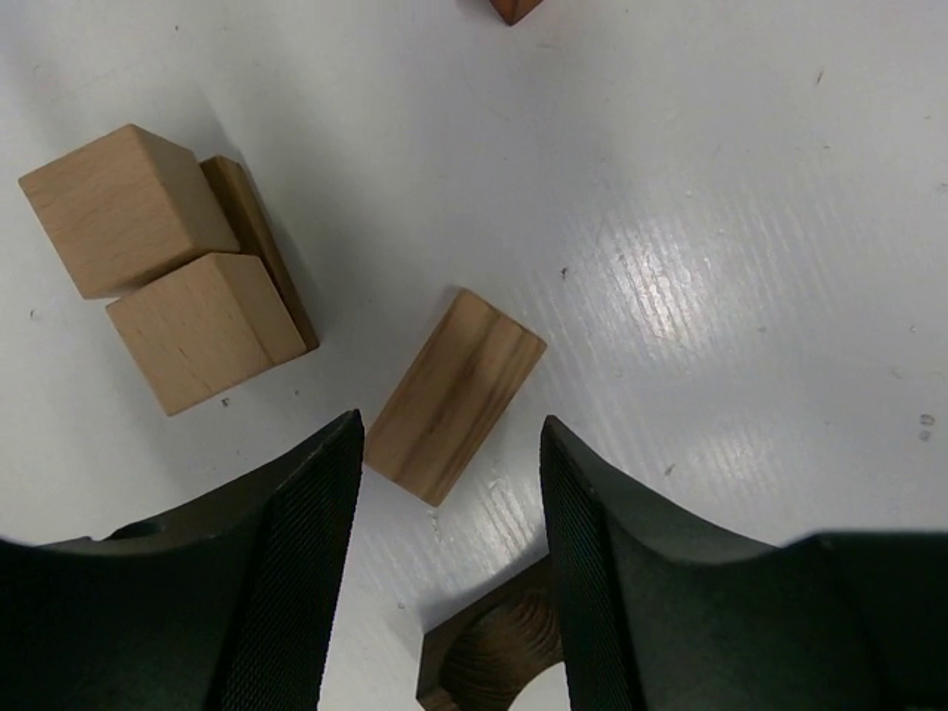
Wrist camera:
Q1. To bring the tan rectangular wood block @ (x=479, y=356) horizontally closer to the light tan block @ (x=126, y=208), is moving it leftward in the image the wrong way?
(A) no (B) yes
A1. A

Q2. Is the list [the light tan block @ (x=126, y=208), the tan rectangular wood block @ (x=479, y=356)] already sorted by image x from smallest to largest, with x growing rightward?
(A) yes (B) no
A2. A

